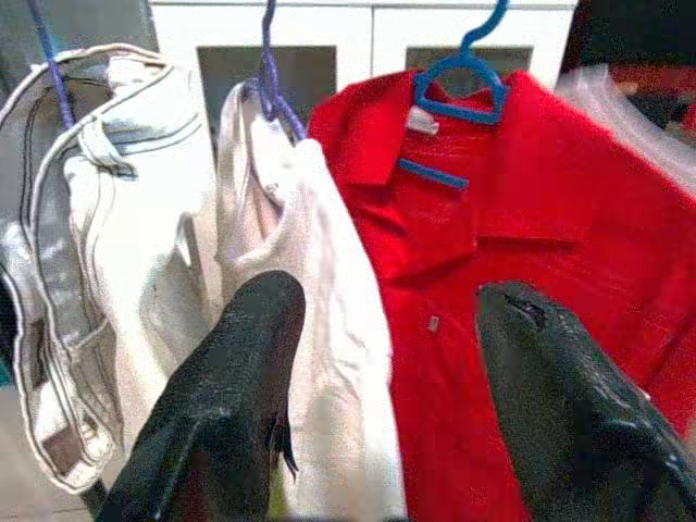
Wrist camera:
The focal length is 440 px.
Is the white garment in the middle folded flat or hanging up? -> The white garment in the middle is hanging up.
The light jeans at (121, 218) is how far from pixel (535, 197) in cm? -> 24.5 centimetres
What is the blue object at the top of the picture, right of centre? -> a clothes hanger
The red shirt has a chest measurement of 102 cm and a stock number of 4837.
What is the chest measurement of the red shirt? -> The red shirt has a chest measurement of 102 cm.
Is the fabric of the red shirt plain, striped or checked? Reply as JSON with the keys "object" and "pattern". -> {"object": "red shirt", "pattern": "plain"}
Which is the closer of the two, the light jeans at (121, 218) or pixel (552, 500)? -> pixel (552, 500)
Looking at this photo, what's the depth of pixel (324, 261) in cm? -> 26.8 centimetres
